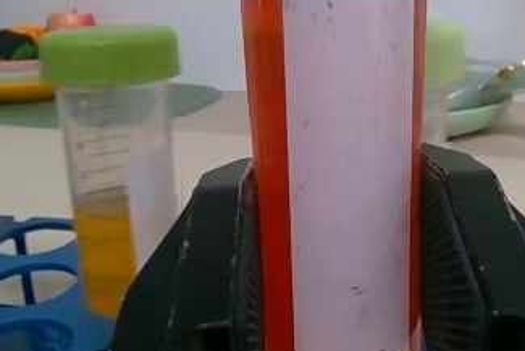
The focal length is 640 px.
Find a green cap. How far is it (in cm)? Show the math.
Location: (107, 55)
Edges: (40, 59), (177, 52)
Size in the image = √((177 − 40)² + (59 − 52)²) = 137 px
True size ≈ 3.3 cm
Depth = focal length × true size ÷ size in the image = 640 × 3.3 ÷ 137 = 15.4 cm
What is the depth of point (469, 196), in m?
0.08
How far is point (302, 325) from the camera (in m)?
0.09
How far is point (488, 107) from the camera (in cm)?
49.6
